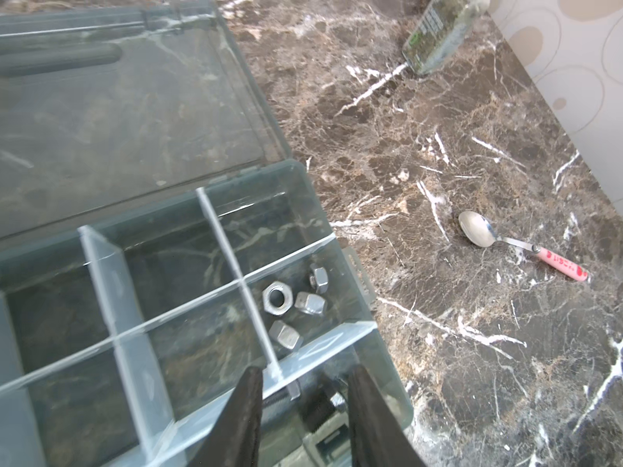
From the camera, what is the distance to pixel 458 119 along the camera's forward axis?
1.125 ft

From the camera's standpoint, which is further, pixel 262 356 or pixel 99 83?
pixel 99 83

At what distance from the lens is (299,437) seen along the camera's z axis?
0.200 meters

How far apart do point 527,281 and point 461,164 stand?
0.478 feet

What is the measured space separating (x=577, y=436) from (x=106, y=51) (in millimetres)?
574

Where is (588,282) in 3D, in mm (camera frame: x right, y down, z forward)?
(338, 56, 328)

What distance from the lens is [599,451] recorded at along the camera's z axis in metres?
0.271

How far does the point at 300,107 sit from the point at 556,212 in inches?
13.76

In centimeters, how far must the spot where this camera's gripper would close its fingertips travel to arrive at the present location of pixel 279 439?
14.0

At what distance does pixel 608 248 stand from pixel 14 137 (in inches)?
25.57

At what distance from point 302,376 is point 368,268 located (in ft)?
0.353

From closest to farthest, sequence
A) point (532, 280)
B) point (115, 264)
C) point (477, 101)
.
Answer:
point (115, 264) < point (532, 280) < point (477, 101)

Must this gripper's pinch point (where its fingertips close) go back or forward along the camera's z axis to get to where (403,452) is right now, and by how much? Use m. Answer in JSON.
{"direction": "back", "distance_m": 0.034}

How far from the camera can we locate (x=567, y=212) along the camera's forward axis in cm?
35.1

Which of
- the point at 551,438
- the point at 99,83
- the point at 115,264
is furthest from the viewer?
the point at 551,438

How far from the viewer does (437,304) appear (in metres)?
0.264

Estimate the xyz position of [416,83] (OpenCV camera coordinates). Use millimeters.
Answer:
(134, -180, 340)

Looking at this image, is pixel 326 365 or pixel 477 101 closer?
pixel 326 365

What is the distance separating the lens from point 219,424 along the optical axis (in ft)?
0.222

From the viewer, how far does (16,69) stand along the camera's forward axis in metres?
0.214

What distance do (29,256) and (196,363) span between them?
12.1 centimetres

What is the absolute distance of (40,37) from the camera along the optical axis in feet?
0.737

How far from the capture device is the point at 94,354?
17.6 centimetres

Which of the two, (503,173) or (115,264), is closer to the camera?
(115,264)

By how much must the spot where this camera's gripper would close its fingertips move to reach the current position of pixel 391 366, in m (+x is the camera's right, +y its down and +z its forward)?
(0.059, 0.036, 0.091)

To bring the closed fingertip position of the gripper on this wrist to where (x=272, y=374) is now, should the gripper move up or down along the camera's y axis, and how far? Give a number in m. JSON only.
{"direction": "down", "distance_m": 0.034}

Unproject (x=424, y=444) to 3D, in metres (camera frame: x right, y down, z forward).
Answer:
(0.096, 0.168, 0.226)
